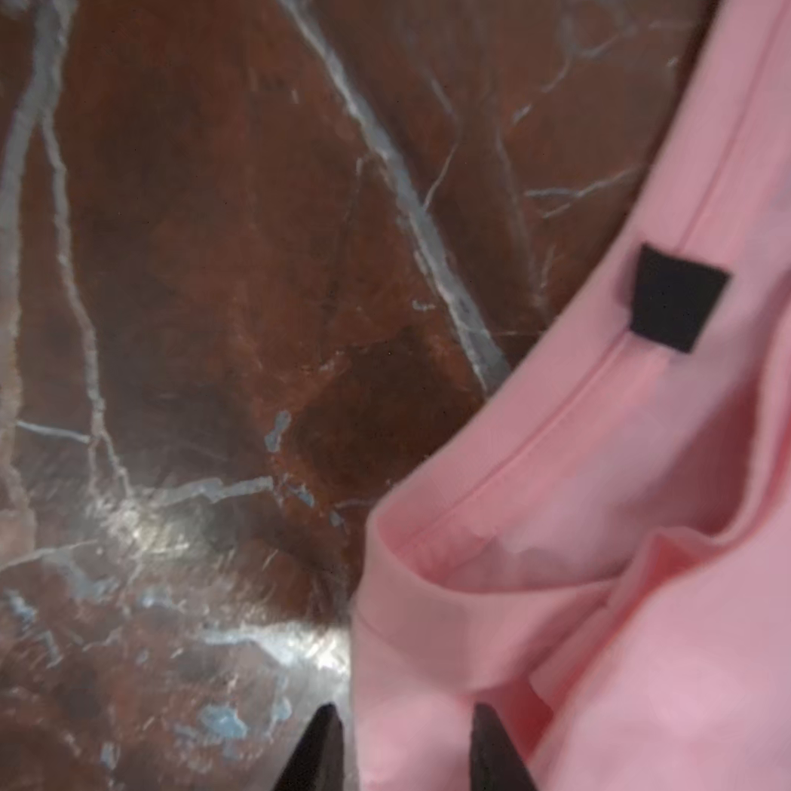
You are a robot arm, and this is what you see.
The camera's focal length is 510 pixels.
### Camera distance of the black tag at 676,285? Round it.
10 centimetres.

### What's the z-distance of the pink t-shirt at 761,562 from the camera? Round it.
10 centimetres.

### Distance of the pink t-shirt at 761,562 relative to the black tag at 676,285? Round it.
5 centimetres.

### Does the black tag at 676,285 measure less than 3.7 centimetres from side to side?
Yes.

